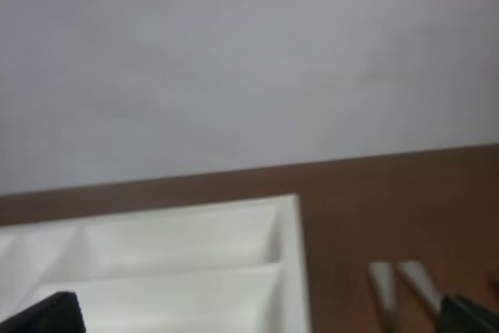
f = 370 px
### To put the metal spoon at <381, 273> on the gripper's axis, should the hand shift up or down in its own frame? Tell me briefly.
Move down.

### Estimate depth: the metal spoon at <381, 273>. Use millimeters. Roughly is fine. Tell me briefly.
Roughly 369 millimeters.

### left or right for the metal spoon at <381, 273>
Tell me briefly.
Right, that's it.

